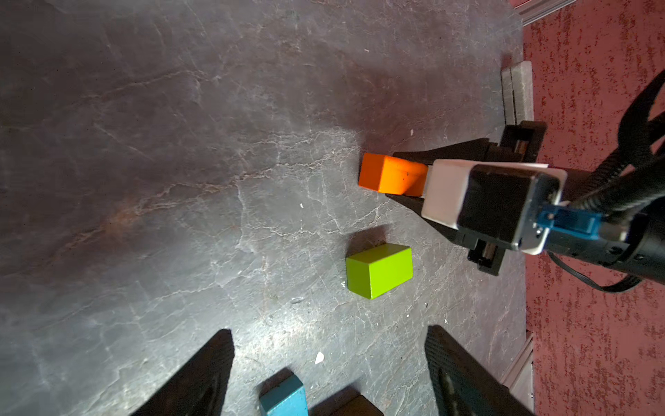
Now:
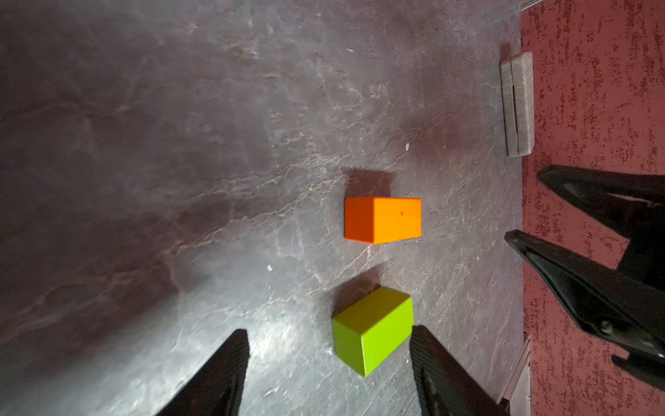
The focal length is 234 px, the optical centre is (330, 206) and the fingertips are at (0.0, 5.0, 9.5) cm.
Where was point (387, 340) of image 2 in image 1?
[390, 277]
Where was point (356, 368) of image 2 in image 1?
[364, 295]
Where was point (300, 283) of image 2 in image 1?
[323, 223]
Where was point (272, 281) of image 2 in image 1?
[303, 216]
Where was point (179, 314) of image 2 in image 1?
[242, 223]
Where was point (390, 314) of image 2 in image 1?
[393, 255]
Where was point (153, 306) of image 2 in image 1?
[226, 212]
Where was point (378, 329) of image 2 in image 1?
[383, 263]
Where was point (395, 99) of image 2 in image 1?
[402, 92]
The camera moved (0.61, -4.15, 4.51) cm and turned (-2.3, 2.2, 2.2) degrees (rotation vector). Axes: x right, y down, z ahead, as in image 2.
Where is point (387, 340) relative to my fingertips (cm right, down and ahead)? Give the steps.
In image 1: (390, 277)
Lens distortion: small
Corrected for the turn = (390, 277) rotated by (2.3, -2.2, -2.2) degrees = (382, 264)
Disparity in y = 264 - 340 = -76 px
Pixels from centre = 264 - 206 = 58 px
Depth = (focal length * move down - pixels from centre * move ahead) / disparity = (234 * (-4.15) - 58 * 4.51) / (-76) = (-971.1 - 261.58) / (-76) = -1232.68 / (-76) = 16.2 cm
Right of the camera: about 4.0 cm
Down from the camera: about 8.7 cm
Offset = (right, down, depth) - fingertips = (4.0, 8.7, 16.2) - (0.0, 5.0, 9.5) = (4.0, 3.7, 6.7) cm
Would closing now pinch that exact spot? no
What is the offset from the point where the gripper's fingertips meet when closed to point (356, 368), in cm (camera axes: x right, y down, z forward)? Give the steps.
In image 1: (364, 295)
Lens distortion: small
Corrected for the turn = (364, 295) rotated by (2.3, -2.2, -2.2) degrees = (358, 283)
Disparity in y = 283 - 368 = -85 px
Pixels from centre = 283 - 206 = 77 px
Depth = (focal length * move down - pixels from centre * move ahead) / disparity = (234 * (-4.15) - 77 * 4.51) / (-85) = (-971.1 - 347.27) / (-85) = -1318.37 / (-85) = 15.5 cm
Right of the camera: about 1.8 cm
Down from the camera: about 10.1 cm
Offset = (right, down, depth) - fingertips = (1.8, 10.1, 15.5) - (0.0, 5.0, 9.5) = (1.8, 5.1, 6.0) cm
Would closing now pinch that exact spot? no
